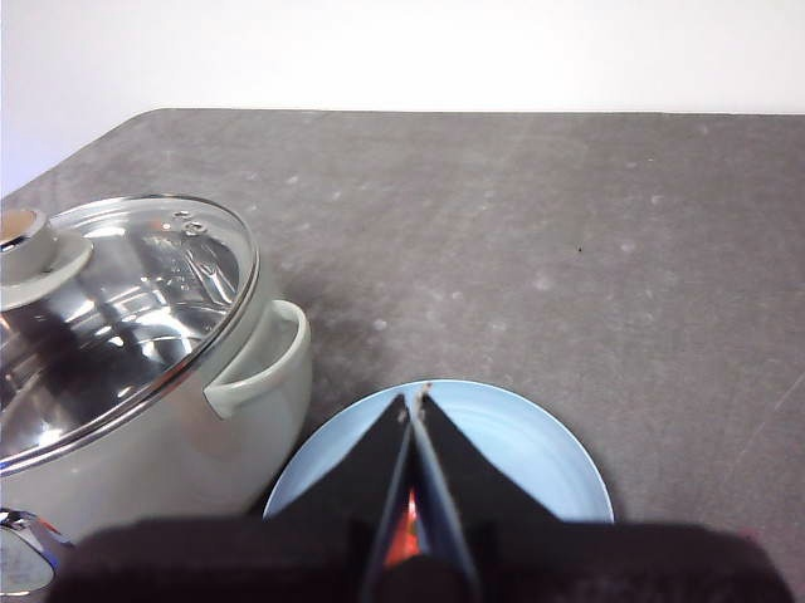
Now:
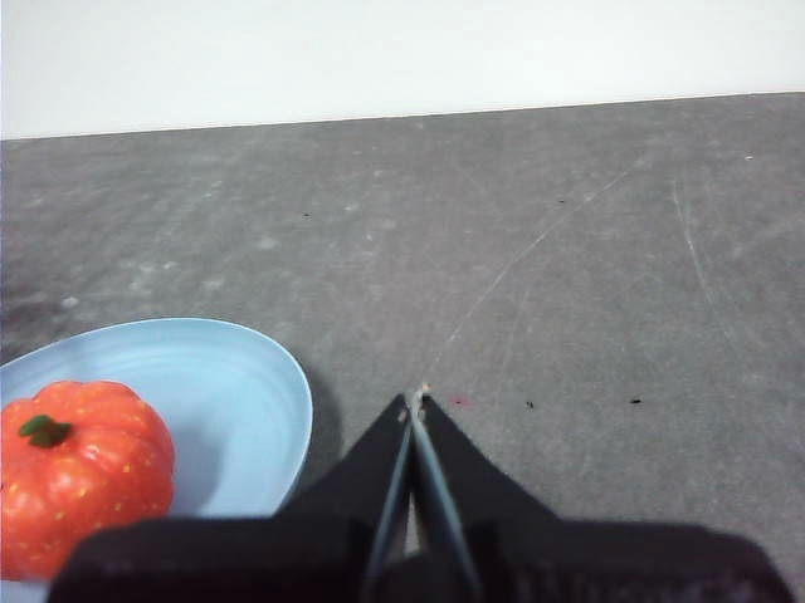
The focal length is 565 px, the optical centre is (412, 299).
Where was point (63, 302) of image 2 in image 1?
[374, 323]
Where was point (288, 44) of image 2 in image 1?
[571, 33]
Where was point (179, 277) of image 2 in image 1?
[466, 312]
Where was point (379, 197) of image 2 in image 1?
[658, 237]
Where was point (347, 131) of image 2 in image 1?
[619, 130]
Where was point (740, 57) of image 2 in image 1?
out of view
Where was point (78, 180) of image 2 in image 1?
[366, 172]
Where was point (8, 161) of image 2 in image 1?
[304, 138]
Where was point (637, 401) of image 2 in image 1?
out of view
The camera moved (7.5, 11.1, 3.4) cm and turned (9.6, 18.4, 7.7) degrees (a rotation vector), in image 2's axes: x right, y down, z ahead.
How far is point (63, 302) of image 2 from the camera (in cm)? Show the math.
In image 1: (374, 323)
Lens distortion: small
Corrected for the turn = (374, 323) rotated by (-9.6, -18.4, -7.7) degrees = (189, 444)
Disparity in y = 444 − 302 = 142 px
Pixels from centre = 444 − 299 = 145 px
Depth = (focal length × move down − pixels from centre × move ahead) / disparity = (565 × 11.1 − 145 × 3.4) / 142 = (6271.5 − 493) / 142 = 5778.5 / 142 = 40.7 cm
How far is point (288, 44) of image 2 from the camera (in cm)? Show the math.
In image 1: (571, 33)
Lens distortion: small
Corrected for the turn = (571, 33) rotated by (-9.6, -18.4, -7.7) degrees = (354, 142)
Disparity in y = 142 − 44 = 98 px
Pixels from centre = 142 − 299 = -157 px
Depth = (focal length × move down − pixels from centre × move ahead) / disparity = (565 × 11.1 − (-157) × 3.4) / 98 = (6271.5 − (-533.8)) / 98 = 6805.3 / 98 = 69.4 cm
